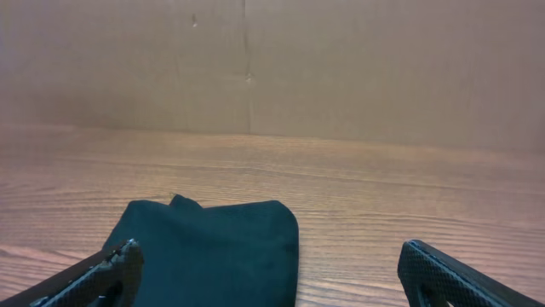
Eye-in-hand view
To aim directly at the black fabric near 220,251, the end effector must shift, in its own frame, down.
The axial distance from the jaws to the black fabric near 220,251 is 12.4 centimetres.
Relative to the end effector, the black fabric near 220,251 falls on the left.
